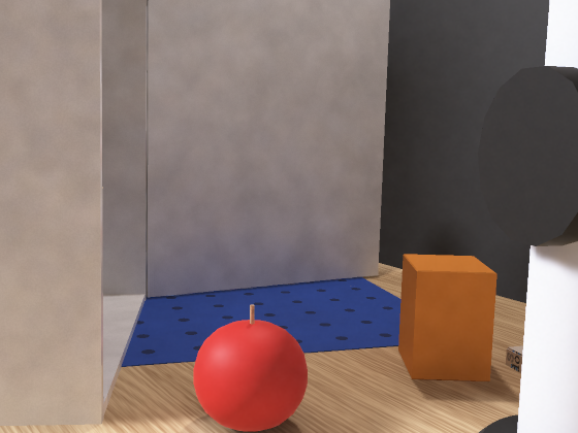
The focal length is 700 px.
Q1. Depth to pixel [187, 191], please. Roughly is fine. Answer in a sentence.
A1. The distance from the camera to pixel [187, 191] is 0.65 m.

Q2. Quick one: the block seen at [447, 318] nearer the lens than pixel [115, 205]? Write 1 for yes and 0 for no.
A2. 1

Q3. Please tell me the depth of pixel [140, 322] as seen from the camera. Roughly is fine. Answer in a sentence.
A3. From the lens, pixel [140, 322] is about 0.58 m away.

